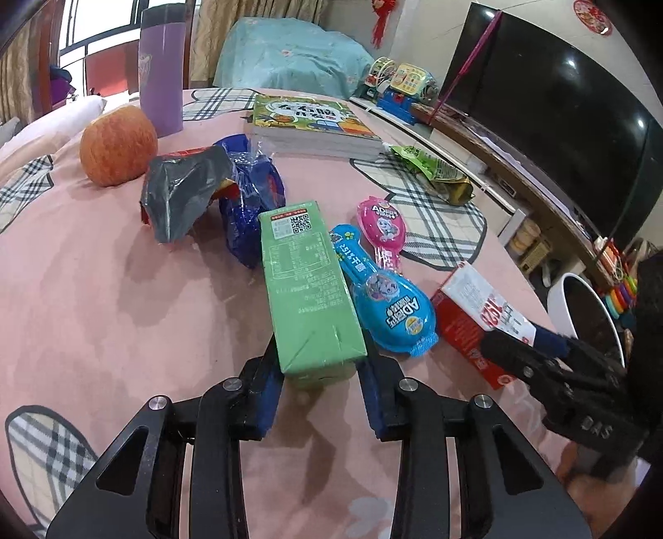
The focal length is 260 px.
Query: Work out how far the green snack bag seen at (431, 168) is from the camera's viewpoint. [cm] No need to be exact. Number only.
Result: 28
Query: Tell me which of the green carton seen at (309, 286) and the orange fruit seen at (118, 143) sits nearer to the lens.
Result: green carton
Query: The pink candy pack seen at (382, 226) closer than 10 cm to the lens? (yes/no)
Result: no
